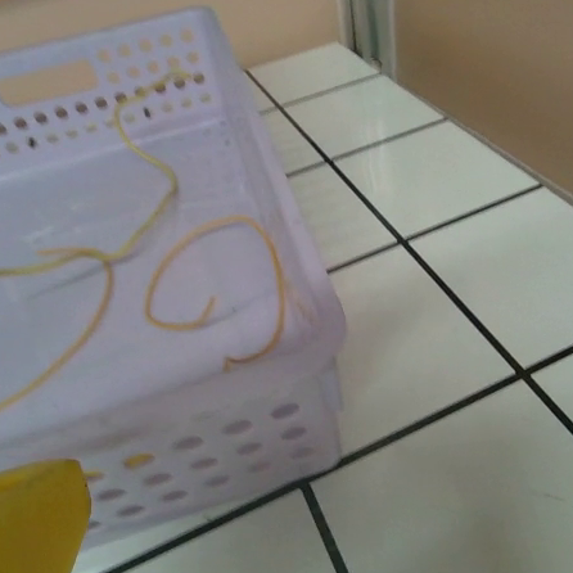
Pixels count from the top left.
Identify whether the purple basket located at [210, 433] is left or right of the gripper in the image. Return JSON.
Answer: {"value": "left"}
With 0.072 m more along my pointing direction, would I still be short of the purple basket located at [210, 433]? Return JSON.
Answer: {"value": false}
